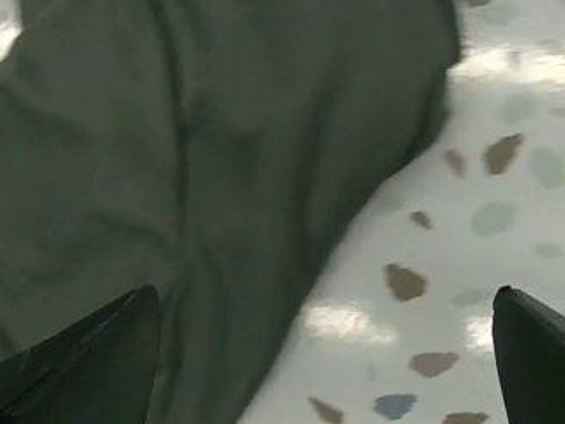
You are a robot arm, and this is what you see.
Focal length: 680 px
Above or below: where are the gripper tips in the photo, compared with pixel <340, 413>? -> Above.
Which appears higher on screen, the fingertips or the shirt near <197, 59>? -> The shirt near <197, 59>.
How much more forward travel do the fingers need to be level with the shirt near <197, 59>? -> 0.155 metres.
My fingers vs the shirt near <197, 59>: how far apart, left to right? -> Left 0.055 metres.
